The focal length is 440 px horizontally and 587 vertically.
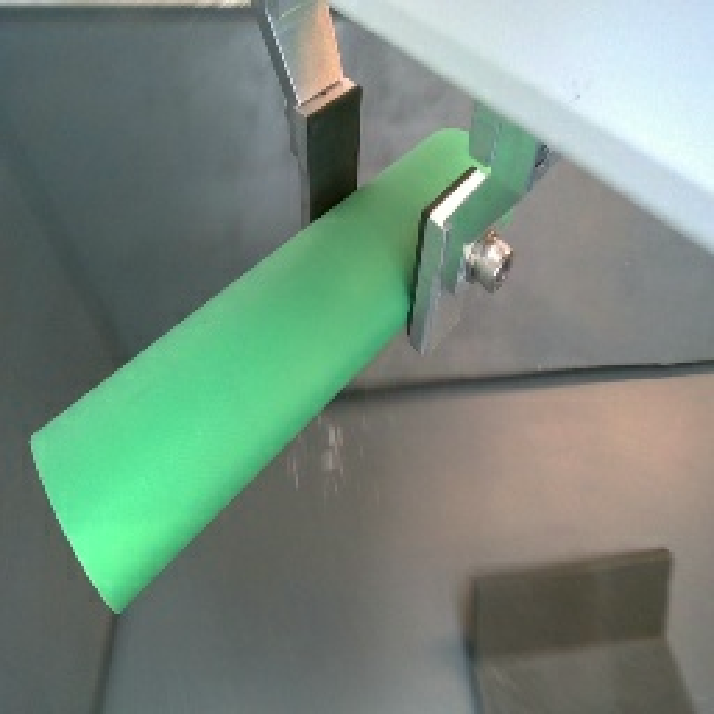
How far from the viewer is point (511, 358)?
34.2cm

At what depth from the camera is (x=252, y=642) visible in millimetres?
252

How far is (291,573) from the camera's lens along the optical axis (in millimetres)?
272

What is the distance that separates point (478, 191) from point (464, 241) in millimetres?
11

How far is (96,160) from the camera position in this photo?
0.978 feet

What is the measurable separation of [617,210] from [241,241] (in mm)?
293

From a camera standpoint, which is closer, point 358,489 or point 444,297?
point 444,297

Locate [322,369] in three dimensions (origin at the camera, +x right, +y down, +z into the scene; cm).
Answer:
(-0.8, 0.2, 13.1)

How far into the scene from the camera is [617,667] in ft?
0.814

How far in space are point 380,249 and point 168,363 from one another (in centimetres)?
7.1

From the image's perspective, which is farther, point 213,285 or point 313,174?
point 213,285

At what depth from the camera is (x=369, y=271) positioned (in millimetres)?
141

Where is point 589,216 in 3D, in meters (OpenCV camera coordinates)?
(0.190, -0.085, 0.340)

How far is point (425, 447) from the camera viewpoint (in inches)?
12.57

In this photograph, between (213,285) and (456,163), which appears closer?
(456,163)

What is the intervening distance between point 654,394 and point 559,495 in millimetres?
121

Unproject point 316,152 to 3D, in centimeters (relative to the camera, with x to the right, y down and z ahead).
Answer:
(-1.1, -5.4, 15.1)

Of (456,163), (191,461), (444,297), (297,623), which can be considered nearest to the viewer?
(191,461)

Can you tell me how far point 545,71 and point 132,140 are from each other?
30.8 cm

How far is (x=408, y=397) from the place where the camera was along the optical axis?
1.112 feet

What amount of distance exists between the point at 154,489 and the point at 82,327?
0.233 metres

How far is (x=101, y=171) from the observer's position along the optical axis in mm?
299

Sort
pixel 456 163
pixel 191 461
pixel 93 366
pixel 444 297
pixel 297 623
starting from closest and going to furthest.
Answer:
pixel 191 461 → pixel 444 297 → pixel 456 163 → pixel 297 623 → pixel 93 366
